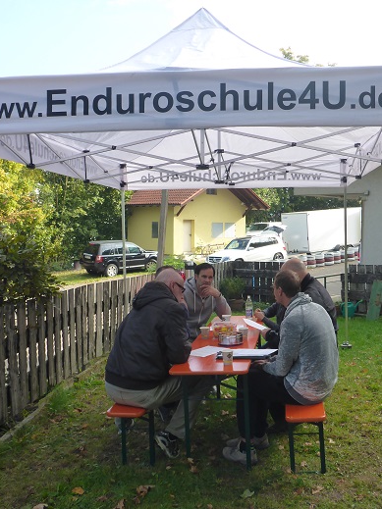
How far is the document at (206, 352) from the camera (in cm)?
397.2
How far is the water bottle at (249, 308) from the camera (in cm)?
538.7
